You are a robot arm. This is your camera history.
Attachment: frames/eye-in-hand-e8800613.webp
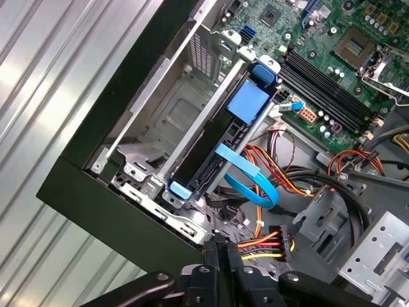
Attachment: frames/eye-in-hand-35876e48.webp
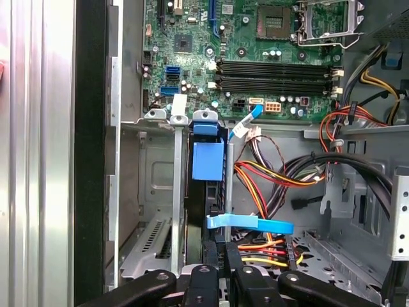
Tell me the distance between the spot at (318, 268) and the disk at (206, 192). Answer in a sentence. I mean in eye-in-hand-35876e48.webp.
The vector from the spot at (318, 268) to the disk at (206, 192) has a length of 15.2 cm.
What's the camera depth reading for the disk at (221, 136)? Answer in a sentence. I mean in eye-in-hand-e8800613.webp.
The estimated depth of the disk at (221, 136) from the camera is 19.1 cm.
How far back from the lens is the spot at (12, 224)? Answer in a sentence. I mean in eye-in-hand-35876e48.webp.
The spot at (12, 224) lies at roughly 33.3 cm from the camera.
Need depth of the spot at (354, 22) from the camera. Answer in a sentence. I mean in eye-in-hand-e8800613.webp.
Measured from the camera, the spot at (354, 22) is 31.5 cm away.
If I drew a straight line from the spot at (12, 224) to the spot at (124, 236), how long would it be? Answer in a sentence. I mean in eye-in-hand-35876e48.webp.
The real-world distance between the spot at (12, 224) and the spot at (124, 236) is approximately 19.7 cm.
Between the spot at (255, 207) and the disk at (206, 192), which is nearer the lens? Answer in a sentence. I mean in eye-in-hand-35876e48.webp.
Looking at the disk at (206, 192) and the spot at (255, 207), the camera sits closer to the disk at (206, 192).
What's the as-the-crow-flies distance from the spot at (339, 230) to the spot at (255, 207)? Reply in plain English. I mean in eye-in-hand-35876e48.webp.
Straight-line distance, the spot at (339, 230) to the spot at (255, 207): 10.3 cm.
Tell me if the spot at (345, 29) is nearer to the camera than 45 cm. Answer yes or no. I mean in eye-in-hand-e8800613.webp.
yes
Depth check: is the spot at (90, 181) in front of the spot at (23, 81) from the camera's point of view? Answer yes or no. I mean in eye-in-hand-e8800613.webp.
yes
